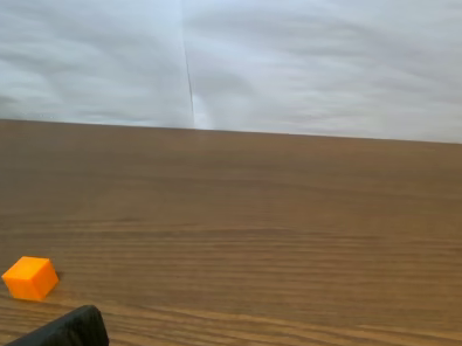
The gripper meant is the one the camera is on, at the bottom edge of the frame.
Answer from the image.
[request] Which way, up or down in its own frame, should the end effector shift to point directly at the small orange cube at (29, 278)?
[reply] Move down.
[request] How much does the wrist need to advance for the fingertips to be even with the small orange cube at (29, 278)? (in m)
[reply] That'd be 0.178 meters.
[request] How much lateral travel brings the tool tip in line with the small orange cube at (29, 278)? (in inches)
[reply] Approximately 8.6 inches to the left.
